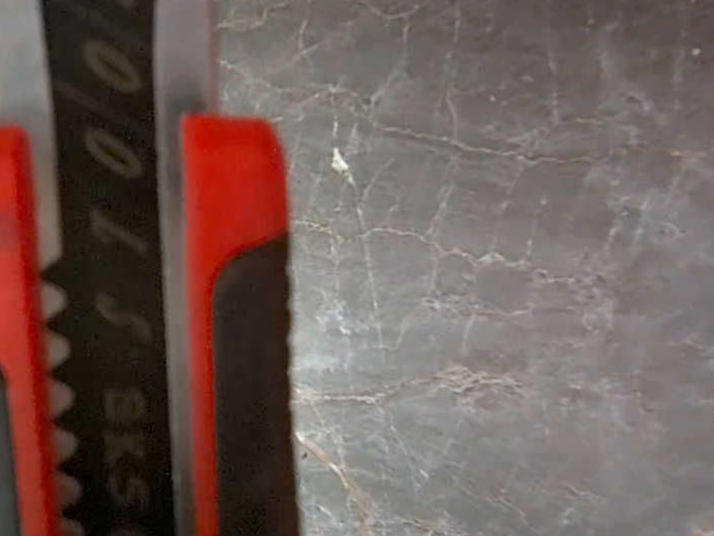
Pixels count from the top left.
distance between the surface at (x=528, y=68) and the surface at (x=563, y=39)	0.012 m.
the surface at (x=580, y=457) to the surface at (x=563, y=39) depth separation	0.046 m.
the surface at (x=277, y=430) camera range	0.057 m.
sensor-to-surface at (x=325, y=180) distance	0.227 m.
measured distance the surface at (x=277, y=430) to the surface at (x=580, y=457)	0.241 m.
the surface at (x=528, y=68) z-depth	0.232 m.
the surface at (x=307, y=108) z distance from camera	0.219 m.
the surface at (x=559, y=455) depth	0.276 m.
